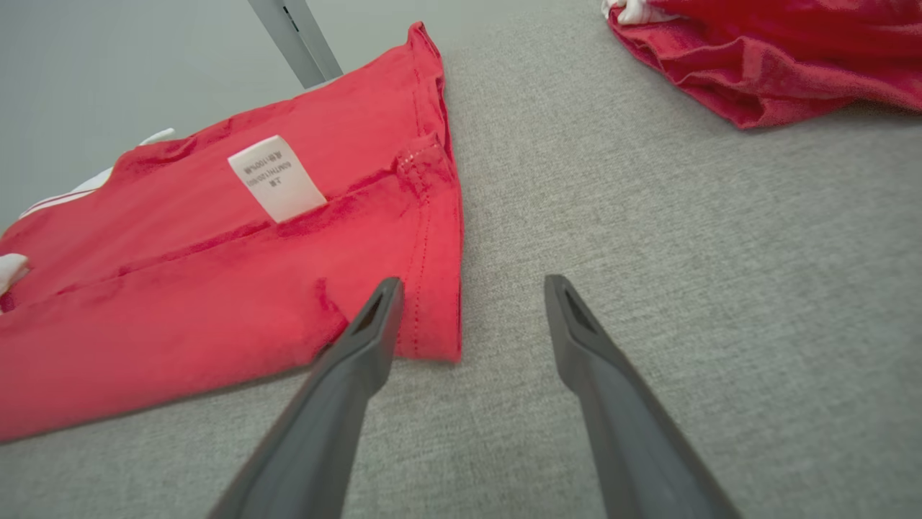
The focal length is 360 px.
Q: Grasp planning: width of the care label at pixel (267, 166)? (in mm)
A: 24
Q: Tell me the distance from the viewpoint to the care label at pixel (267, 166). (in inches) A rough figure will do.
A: 6
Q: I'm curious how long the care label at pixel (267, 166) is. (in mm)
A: 34
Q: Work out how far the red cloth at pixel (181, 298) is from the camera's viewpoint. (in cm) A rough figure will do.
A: 17
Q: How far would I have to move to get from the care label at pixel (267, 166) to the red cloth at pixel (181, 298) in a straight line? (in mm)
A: 81
